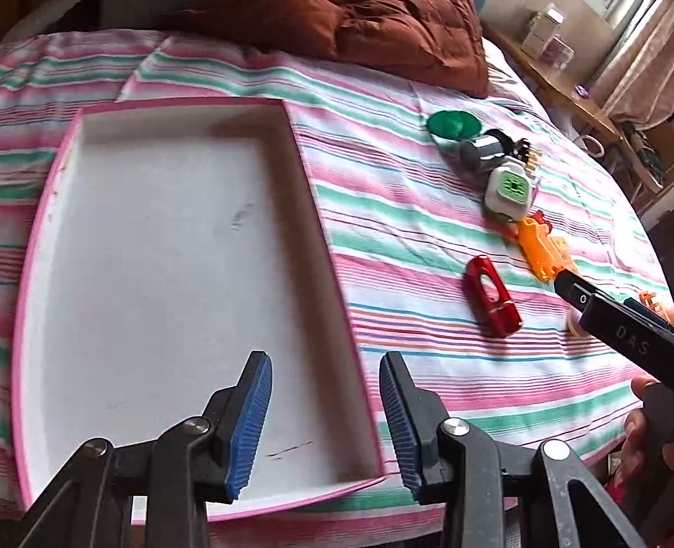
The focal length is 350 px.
From where this photo was taken, how far away is the surface at x=398, y=228? I need it in m. Format: JSON
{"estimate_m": 0.285}

camera distance: the surface at x=158, y=160 less than the surface at x=260, y=67? Format: JSON
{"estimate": true}

Which is closest to the camera between the surface at x=354, y=16 and the surface at x=188, y=407? Format: JSON
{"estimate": "surface at x=188, y=407"}

What depth would a depth sensor at the camera report for the surface at x=331, y=233? I need it in m. Format: JSON
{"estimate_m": 0.256}

Determine whether the surface at x=380, y=237 is located at a distance greater than 0.13 m from the camera. Format: JSON
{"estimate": true}

